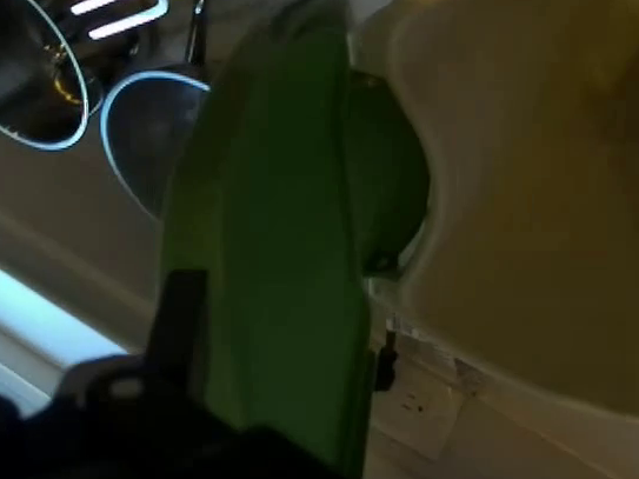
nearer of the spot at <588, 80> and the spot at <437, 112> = the spot at <437, 112>
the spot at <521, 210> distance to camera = 18.7 in
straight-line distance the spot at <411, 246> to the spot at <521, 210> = 4.0 in
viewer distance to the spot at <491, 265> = 17.6 in
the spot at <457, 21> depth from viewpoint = 13.3 in
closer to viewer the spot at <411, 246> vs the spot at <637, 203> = the spot at <411, 246>
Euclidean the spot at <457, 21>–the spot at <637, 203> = 8.7 in
